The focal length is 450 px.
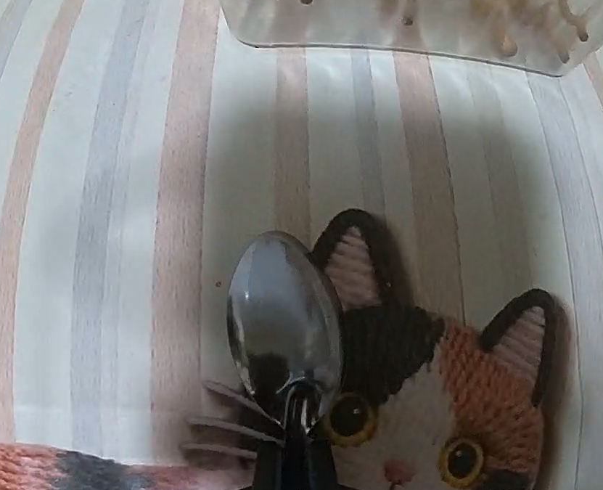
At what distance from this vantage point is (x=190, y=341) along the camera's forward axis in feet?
0.423

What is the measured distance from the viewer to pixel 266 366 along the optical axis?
11.5 cm

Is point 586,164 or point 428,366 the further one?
point 586,164

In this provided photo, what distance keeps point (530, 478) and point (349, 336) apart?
7.9 centimetres

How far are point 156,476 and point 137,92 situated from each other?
13.5 cm

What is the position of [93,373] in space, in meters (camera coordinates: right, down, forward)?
(-0.066, 0.038, 0.125)

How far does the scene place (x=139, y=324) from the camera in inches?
5.12

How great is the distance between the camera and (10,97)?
157 mm

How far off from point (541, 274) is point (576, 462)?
0.067 meters

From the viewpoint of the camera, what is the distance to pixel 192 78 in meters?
0.157

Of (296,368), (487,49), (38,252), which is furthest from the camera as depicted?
(487,49)

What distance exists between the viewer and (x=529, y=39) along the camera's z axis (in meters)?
0.146

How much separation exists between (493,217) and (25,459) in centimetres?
17.9

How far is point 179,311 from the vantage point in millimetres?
131

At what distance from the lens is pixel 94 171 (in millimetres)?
145

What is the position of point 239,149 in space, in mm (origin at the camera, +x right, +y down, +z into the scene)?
(-20, -33, 148)

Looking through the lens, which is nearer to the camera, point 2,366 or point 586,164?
point 2,366

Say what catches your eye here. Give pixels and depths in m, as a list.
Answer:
- cat-shaped mat (472, 395): 0.126 m
- oval spoon (284, 308): 0.120 m
